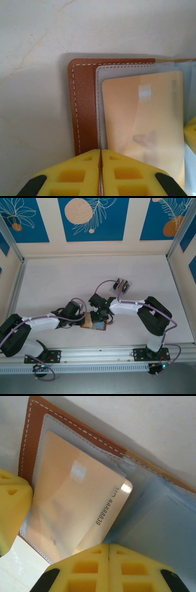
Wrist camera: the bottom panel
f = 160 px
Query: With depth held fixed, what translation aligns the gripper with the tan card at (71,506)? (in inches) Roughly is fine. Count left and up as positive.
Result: (1, 1)
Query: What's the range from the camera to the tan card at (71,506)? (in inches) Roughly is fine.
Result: 4
